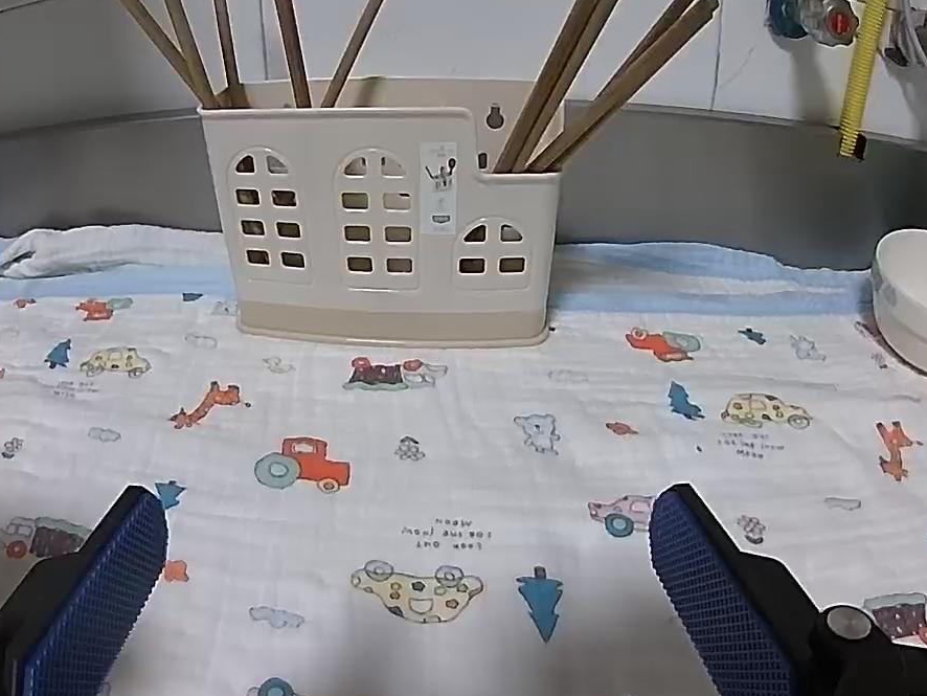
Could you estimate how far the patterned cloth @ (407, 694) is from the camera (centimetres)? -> ~19.8 centimetres
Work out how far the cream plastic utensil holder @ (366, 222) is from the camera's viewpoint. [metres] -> ~0.339 metres
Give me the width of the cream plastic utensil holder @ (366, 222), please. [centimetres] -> ~18.6 centimetres
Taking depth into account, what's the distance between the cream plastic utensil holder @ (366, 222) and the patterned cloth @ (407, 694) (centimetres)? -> ~23.1 centimetres
